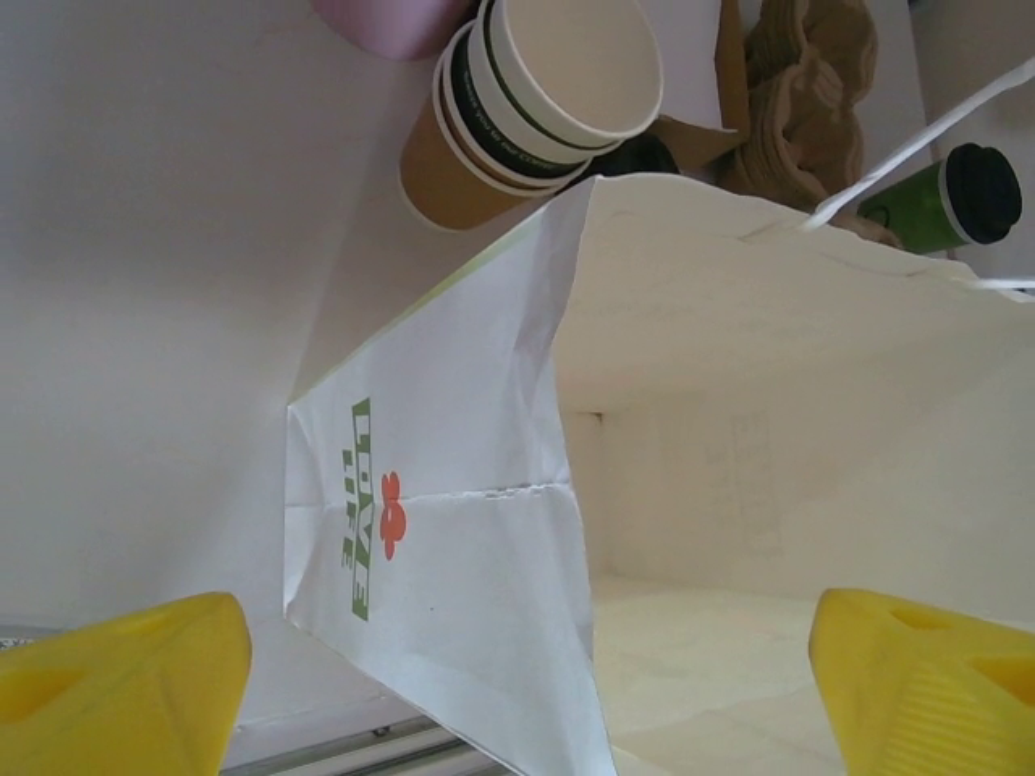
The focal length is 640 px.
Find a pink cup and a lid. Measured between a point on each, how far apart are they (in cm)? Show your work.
Pink cup: pixel (390, 28), depth ≈ 36.9 cm
Lid: pixel (982, 185), depth ≈ 52.6 cm
Difference across the image ≈ 46.4 cm
Depth difference = 52.6 - 36.9 = 15.7 cm
Total distance = √(difference across the image² + depth difference²) = √(46.4² + 15.7²) = 49.0 cm
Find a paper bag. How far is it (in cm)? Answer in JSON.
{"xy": [799, 419], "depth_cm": 30.0}
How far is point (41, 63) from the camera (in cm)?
29.9
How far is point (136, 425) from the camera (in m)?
0.30
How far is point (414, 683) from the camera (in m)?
0.17
